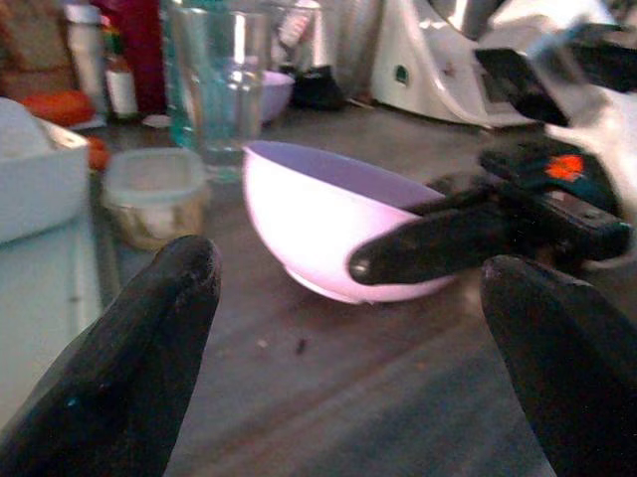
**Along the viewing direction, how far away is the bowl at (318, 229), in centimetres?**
Close to 18.3 cm.

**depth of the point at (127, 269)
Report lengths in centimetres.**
Depth: 25.9 cm.

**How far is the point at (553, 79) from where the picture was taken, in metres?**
I'd estimate 0.141 m.

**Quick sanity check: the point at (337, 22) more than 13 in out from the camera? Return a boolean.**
True

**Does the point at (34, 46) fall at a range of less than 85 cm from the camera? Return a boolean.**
True

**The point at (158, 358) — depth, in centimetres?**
Roughly 6.5 cm.

